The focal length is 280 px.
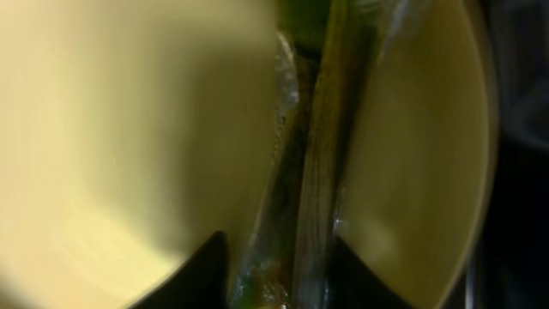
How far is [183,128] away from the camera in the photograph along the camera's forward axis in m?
0.096

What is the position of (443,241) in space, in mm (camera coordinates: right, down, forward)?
(62, 32, 99)

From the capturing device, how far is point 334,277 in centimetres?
7.5

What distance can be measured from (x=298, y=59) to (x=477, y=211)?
0.081 m

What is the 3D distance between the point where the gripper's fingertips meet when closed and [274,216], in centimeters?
1.3

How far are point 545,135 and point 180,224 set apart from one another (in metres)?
0.127

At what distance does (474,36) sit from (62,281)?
0.167m

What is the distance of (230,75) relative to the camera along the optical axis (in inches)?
3.70

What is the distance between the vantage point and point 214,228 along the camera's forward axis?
102 mm

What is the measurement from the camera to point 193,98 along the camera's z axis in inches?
3.74

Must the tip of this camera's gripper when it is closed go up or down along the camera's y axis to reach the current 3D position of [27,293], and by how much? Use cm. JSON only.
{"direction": "down", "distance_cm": 1.8}

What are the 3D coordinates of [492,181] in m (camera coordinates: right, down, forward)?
(0.076, 0.010, 0.095)

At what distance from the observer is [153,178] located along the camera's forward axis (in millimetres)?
99

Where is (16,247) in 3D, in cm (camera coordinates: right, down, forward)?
(-9.5, 3.5, 10.2)

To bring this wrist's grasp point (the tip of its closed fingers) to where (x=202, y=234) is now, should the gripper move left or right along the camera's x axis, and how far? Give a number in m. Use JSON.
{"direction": "left", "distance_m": 0.025}

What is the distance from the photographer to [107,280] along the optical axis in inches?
4.15

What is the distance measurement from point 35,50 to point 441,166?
14.4cm

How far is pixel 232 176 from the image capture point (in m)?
0.099

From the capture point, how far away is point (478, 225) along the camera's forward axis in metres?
0.097

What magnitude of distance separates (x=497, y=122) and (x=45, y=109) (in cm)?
15.4

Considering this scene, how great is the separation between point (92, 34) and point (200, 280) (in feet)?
0.283

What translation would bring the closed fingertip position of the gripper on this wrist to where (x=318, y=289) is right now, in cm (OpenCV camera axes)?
(1.6, 1.2, 0.0)
